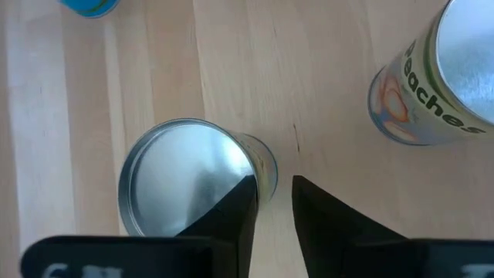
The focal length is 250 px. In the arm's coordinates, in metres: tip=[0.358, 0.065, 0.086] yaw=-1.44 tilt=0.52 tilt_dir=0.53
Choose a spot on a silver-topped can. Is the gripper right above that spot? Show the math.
Silver-topped can: at (186, 174)
Spot straight below the gripper: (287, 180)
Gap right in the image ≈ -0.038 m
Gap up in the image ≈ 0.005 m
Image right, in the arm's axes = (cos(yaw), sin(yaw)) = (cos(-1.44), sin(-1.44)) = (0.130, -0.991)
Image up, in the arm's axes = (-sin(yaw), cos(yaw)) = (0.991, 0.130)
Move = gap right · image right + gap up · image up = -0.038 · (0.130, -0.991) + 0.005 · (0.991, 0.130) = (0.000, 0.038) m
Target = tip + move = (0.358, 0.065) + (0.000, 0.038) = (0.358, 0.103) m
Distance to move = √(0.000² + 0.038²) = 0.038 m
Lined up (within 0.02 m)? 0.038 ≥ 0.02, so no
